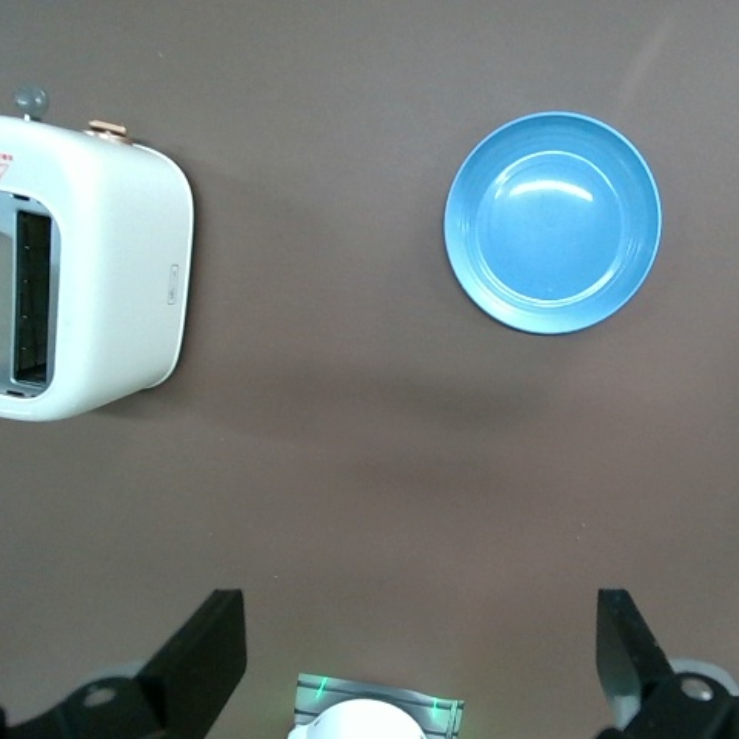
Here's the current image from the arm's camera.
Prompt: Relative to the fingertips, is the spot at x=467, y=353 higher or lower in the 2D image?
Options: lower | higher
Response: higher

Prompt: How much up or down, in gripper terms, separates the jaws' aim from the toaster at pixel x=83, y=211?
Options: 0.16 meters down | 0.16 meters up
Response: 0.16 meters up

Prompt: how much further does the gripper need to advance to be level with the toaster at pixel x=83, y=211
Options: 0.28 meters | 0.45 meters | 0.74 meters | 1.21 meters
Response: 0.28 meters

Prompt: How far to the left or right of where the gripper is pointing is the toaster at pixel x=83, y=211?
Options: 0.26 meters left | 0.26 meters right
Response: 0.26 meters left

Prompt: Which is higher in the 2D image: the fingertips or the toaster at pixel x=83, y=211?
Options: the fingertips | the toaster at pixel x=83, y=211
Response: the toaster at pixel x=83, y=211

